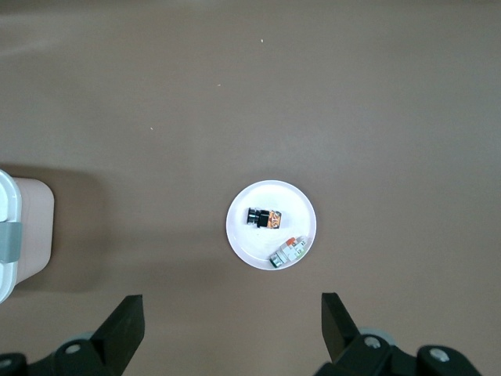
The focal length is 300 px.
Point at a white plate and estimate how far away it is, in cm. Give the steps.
Pixel: (253, 243)
Edge pixels: (226, 225), (315, 225)
Size in the image = 315 - 226 = 89 px
Actual size ≈ 18.4 cm
Depth = focal length · actual size / size in the image = 300 · 18.4 / 89 = 62.0 cm
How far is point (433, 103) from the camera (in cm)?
63.3
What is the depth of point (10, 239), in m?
0.476
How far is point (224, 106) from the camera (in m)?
0.631
